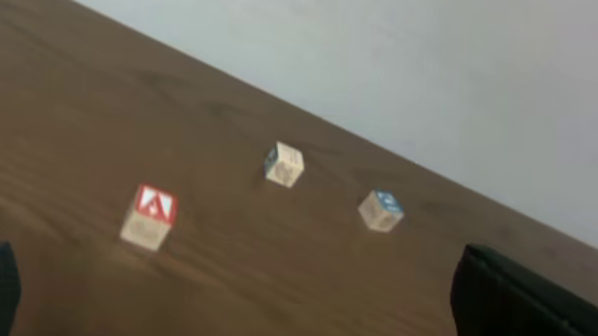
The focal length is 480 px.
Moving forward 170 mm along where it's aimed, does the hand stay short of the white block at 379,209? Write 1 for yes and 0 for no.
1
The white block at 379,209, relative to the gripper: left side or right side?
right
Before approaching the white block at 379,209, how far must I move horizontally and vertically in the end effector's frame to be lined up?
155 mm right, 252 mm down
